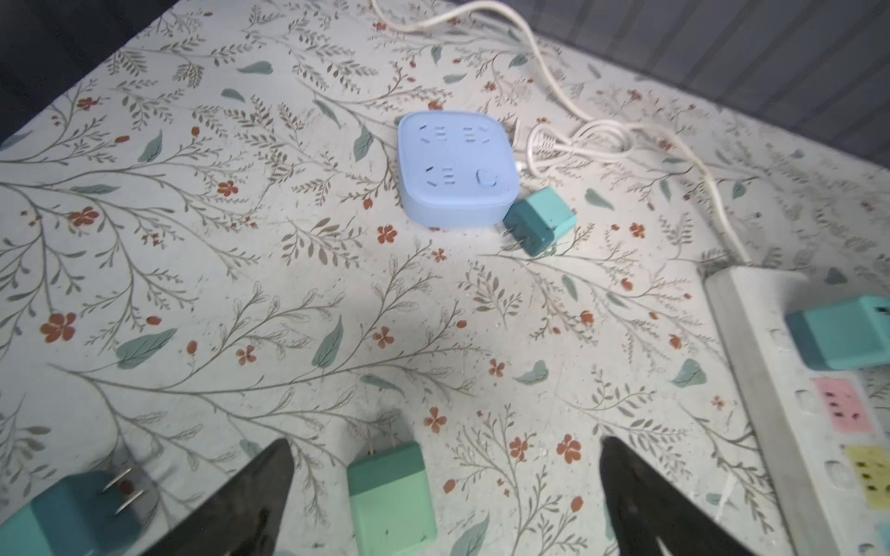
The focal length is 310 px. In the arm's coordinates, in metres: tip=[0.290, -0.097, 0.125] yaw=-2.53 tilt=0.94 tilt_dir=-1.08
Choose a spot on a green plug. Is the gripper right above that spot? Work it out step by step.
Green plug: pixel (390, 496)
Spot straight below the gripper: (416, 452)
Offset right in the picture ≈ -0.012 m
Offset up in the picture ≈ -0.019 m
Picture right, in the arm's axes = (cos(yaw), sin(yaw)) = (cos(-2.53), sin(-2.53)) = (-0.819, -0.574)
Picture up, in the arm's axes = (-sin(yaw), cos(yaw)) = (0.574, -0.819)
Move = offset right × picture right + offset up × picture up = -0.012 × (-0.819, -0.574) + (-0.019) × (0.574, -0.819) = (-0.001, 0.022) m
Target = tip + move = (0.290, -0.097) + (-0.001, 0.022) = (0.289, -0.075) m
Distance to move = √((-0.001)² + 0.022²) = 0.022 m
Lined up (within 0.02 m)? 0.022 ≥ 0.02, so no
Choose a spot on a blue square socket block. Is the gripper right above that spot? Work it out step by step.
Blue square socket block: pixel (454, 168)
Spot straight below the gripper: (416, 452)
Offset right in the picture ≈ 0.024 m
Offset up in the picture ≈ 0.189 m
Picture right, in the arm's axes = (cos(yaw), sin(yaw)) = (cos(-2.53), sin(-2.53)) = (-0.819, -0.574)
Picture up, in the arm's axes = (-sin(yaw), cos(yaw)) = (0.574, -0.819)
Move = offset right × picture right + offset up × picture up = 0.024 × (-0.819, -0.574) + 0.189 × (0.574, -0.819) = (0.089, -0.169) m
Target = tip + move = (0.290, -0.097) + (0.089, -0.169) = (0.379, -0.266) m
Distance to move = √(0.089² + (-0.169)²) = 0.191 m
Lined up (within 0.02 m)? 0.191 ≥ 0.02, so no
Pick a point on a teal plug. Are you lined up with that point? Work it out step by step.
Teal plug: pixel (539, 221)
Spot straight below the gripper: (416, 452)
Offset right in the picture ≈ 0.093 m
Offset up in the picture ≈ 0.151 m
Picture right, in the arm's axes = (cos(yaw), sin(yaw)) = (cos(-2.53), sin(-2.53)) = (-0.819, -0.574)
Picture up, in the arm's axes = (-sin(yaw), cos(yaw)) = (0.574, -0.819)
Move = offset right × picture right + offset up × picture up = 0.093 × (-0.819, -0.574) + 0.151 × (0.574, -0.819) = (0.011, -0.177) m
Target = tip + move = (0.290, -0.097) + (0.011, -0.177) = (0.301, -0.274) m
Distance to move = √(0.011² + (-0.177)²) = 0.177 m
Lined up (within 0.02 m)? 0.177 ≥ 0.02, so no
